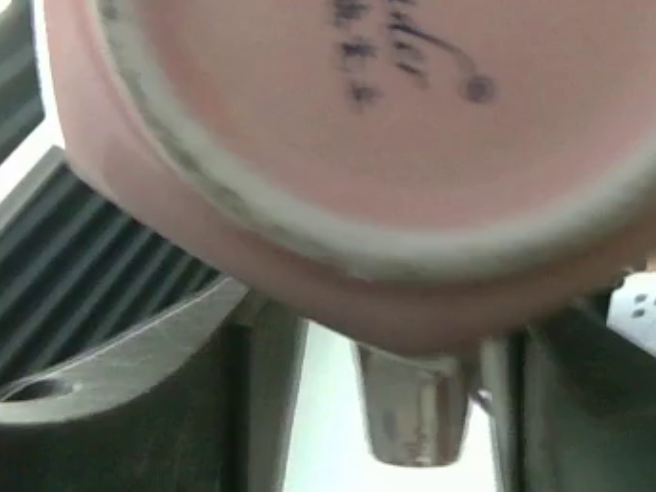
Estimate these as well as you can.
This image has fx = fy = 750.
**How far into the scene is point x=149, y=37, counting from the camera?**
0.081 meters

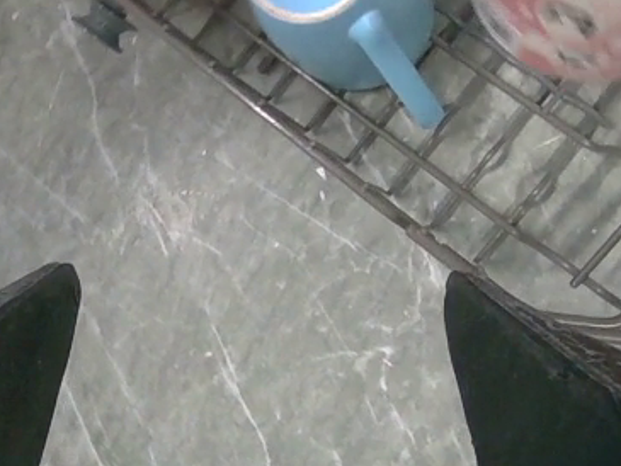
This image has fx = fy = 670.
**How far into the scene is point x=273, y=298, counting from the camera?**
0.386 meters

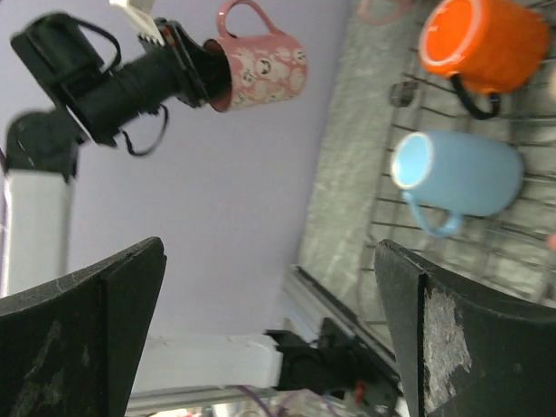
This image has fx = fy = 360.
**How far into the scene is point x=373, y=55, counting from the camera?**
0.607 meters

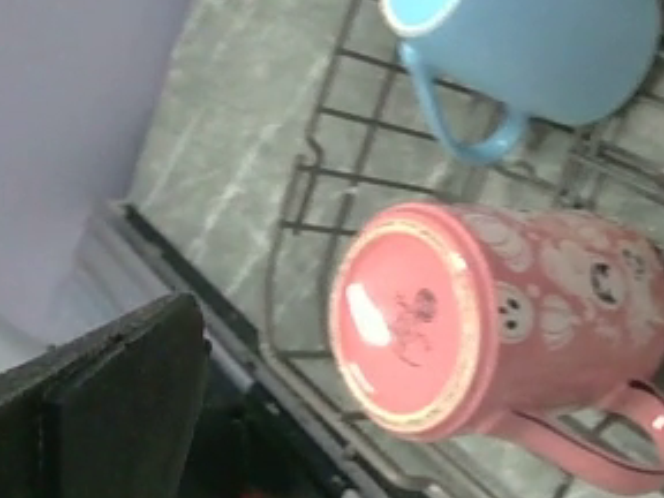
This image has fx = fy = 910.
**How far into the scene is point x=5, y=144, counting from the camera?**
0.751 meters

